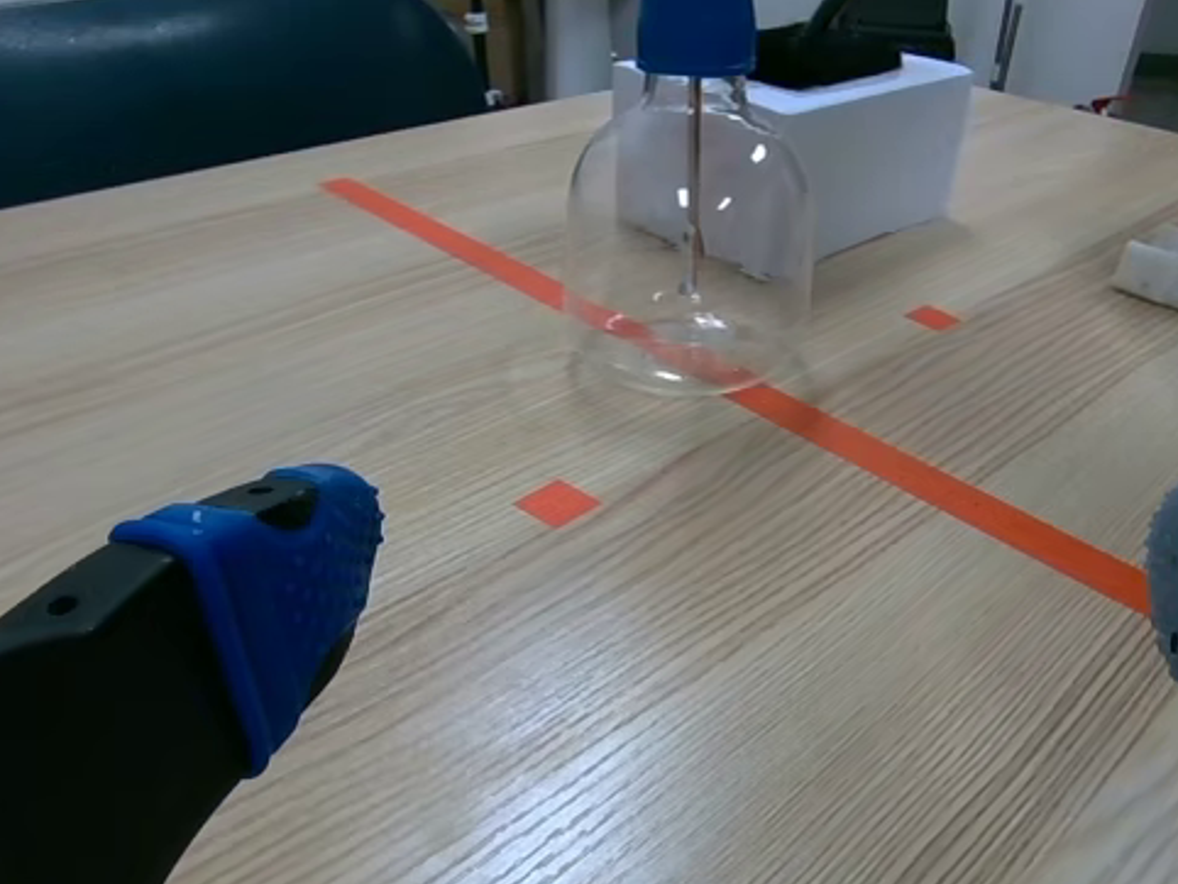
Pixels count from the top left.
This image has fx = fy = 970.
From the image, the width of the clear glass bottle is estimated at 8.7cm.
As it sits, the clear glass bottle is 10.5cm tall.
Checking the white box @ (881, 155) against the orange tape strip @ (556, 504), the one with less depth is the orange tape strip.
